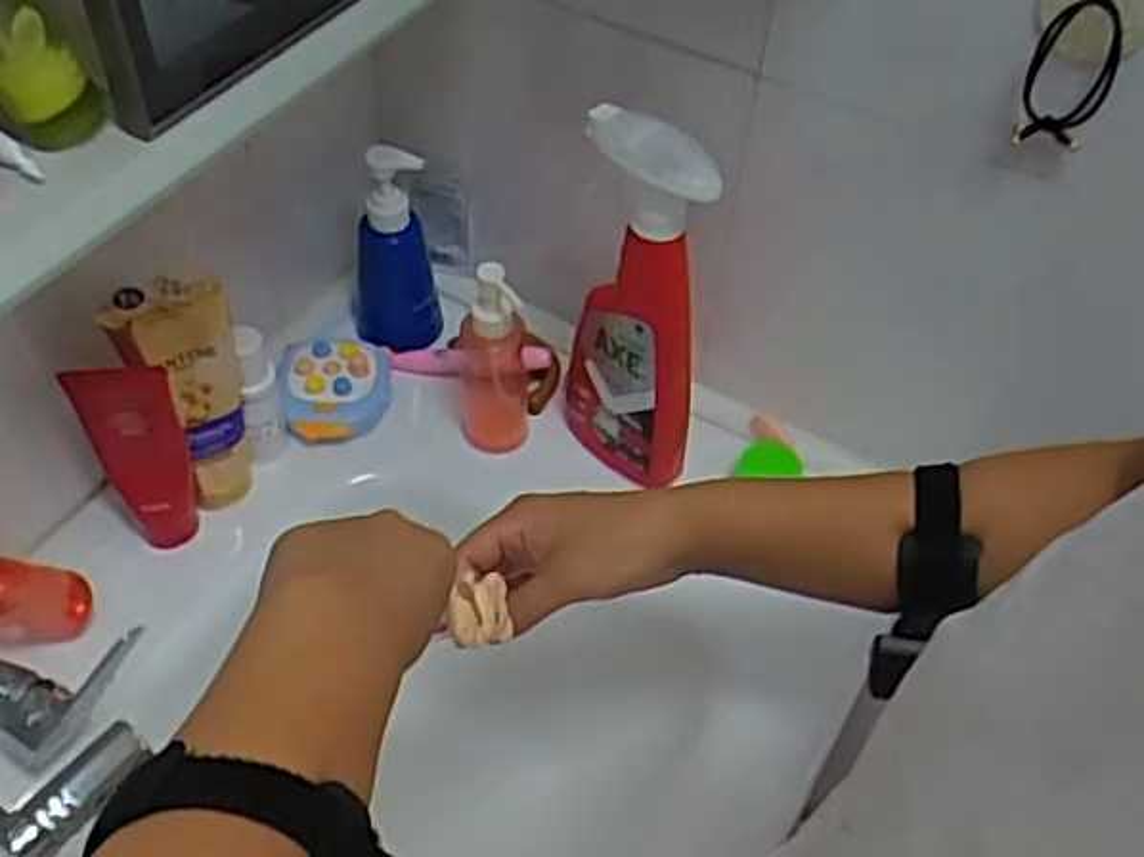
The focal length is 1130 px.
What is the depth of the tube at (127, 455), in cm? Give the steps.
Edges: (95, 368), (184, 544)
Actual size ~ 12.4 cm
Apparent size = sqrt((184 - 95)**2 + (544 - 368)**2) = 197 px
Depth = focal length * actual size / apparent size = 1130 * 12.4 / 197 = 71.1 cm
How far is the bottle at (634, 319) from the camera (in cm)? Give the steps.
Edges: (656, 118), (627, 480)
Actual size ~ 23.5 cm
Apparent size = sqrt((656 - 627)**2 + (480 - 118)**2) = 363 px
Depth = focal length * actual size / apparent size = 1130 * 23.5 / 363 = 73.2 cm
